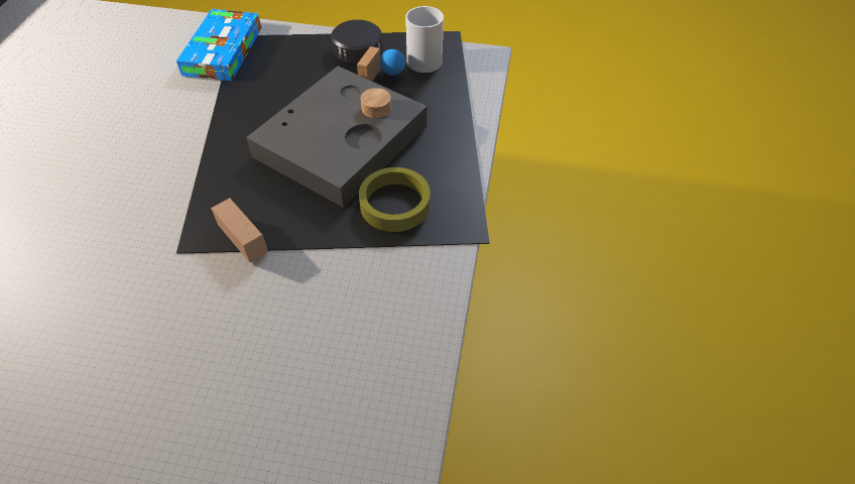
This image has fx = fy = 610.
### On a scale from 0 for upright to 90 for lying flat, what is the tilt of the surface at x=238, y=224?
90°.

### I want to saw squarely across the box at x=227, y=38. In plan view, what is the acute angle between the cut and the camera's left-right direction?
8°.

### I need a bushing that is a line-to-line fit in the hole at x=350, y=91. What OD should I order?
1.2 in.

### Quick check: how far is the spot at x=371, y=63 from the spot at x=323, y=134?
7.1 in.

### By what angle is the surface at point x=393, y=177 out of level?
89°.

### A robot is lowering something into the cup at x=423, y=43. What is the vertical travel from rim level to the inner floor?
3.2 in.

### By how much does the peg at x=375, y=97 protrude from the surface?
0.8 in.

